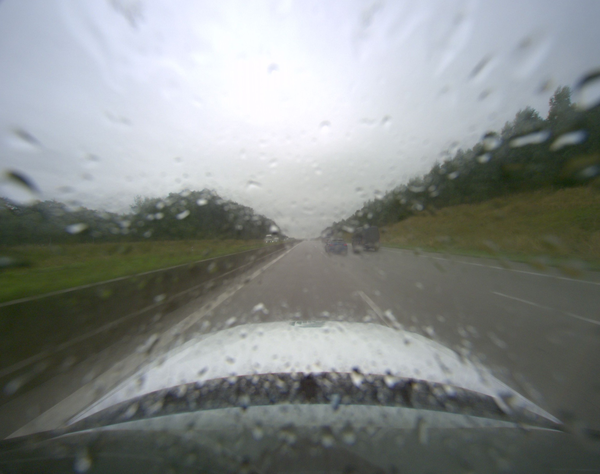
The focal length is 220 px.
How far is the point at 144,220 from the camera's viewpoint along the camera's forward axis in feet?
183

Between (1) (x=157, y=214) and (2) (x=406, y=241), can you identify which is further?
(1) (x=157, y=214)

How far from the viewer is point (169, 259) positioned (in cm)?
702

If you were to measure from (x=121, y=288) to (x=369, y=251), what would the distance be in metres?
20.8

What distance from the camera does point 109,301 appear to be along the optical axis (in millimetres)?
3446

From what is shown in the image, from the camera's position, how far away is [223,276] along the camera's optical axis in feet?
25.8

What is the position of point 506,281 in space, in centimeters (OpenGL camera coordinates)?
(654, -147, -727)

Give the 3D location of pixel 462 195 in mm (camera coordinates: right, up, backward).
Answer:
(33824, 8519, -48072)

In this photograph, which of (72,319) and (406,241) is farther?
(406,241)

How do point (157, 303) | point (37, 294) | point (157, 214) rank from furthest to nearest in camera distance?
point (157, 214)
point (157, 303)
point (37, 294)

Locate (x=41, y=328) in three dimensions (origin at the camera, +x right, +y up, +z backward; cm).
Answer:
(-302, -105, -259)

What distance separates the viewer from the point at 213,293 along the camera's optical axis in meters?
6.30

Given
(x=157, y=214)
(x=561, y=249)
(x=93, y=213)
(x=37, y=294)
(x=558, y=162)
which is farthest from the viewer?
(x=157, y=214)

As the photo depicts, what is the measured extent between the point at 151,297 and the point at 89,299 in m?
1.27

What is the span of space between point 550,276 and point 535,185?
3866cm

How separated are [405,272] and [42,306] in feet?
33.4

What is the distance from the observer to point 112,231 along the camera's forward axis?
43.6m

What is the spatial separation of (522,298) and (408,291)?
2.47m

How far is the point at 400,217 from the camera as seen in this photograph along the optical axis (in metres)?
57.8

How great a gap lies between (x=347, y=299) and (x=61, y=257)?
33.7 meters

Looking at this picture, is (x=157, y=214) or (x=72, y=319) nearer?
(x=72, y=319)

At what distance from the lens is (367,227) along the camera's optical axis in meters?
22.3

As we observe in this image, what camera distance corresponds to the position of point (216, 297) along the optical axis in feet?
19.0
